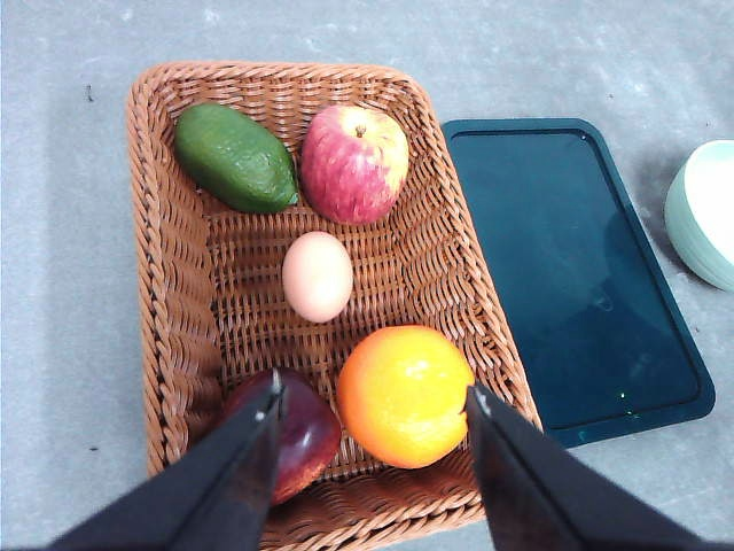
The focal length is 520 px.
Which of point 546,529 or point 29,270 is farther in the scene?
point 29,270

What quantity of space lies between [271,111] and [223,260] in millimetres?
110

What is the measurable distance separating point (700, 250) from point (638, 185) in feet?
0.28

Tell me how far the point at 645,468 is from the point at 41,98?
0.50m

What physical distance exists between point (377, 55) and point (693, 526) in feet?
1.44

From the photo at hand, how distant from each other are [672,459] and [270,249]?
316 mm

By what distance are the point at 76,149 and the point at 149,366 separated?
0.646 feet

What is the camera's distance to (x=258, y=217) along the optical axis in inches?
14.18

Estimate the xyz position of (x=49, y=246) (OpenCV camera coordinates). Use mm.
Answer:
(-208, -18, 329)

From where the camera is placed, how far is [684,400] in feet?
1.27

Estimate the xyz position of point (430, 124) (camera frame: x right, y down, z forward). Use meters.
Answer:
(0.034, -0.104, 0.362)

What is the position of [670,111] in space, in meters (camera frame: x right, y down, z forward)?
(0.294, -0.166, 0.535)

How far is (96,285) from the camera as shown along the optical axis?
32.6 cm

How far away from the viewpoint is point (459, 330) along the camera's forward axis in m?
0.32

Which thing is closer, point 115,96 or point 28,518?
point 28,518

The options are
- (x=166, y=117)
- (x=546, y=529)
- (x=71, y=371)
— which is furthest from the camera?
(x=166, y=117)

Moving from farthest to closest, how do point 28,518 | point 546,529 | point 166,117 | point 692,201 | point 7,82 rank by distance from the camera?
point 692,201
point 7,82
point 166,117
point 28,518
point 546,529

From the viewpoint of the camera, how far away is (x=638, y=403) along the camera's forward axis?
1.235 feet

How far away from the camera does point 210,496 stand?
81 mm

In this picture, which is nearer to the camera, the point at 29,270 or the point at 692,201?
the point at 29,270

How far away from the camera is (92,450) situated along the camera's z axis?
11.34 inches

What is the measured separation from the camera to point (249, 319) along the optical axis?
0.33m

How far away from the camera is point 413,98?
371 millimetres
